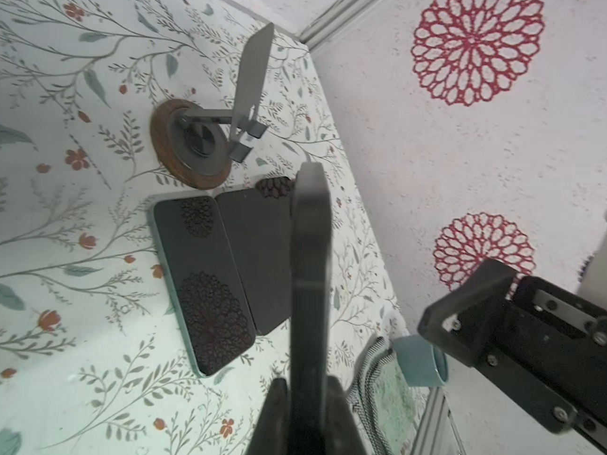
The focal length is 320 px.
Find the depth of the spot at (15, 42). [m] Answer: 0.229 m
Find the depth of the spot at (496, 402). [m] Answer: 0.644 m
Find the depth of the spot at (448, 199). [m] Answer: 0.618 m
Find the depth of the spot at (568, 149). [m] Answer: 0.506 m
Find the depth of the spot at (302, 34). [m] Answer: 0.670 m
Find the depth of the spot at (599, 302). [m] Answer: 0.178 m
